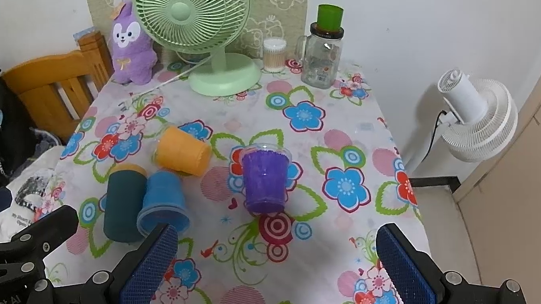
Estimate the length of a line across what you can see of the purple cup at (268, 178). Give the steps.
Physical span ≈ 5.8 cm
Edge pixels: (243, 178), (286, 178)
Span in pixels = 286 - 243 = 43 px
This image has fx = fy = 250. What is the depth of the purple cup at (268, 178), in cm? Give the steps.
Depth = focal length × physical span / span in pixels = 250 × 5.8 / 43 = 33.7 cm
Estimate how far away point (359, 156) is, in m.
0.423
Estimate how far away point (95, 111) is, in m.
0.483
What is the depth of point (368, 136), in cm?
45.8
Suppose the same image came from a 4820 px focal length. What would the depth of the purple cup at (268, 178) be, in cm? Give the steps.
Depth = focal length × physical span / span in pixels = 4820 × 5.8 / 43 = 650.1 cm
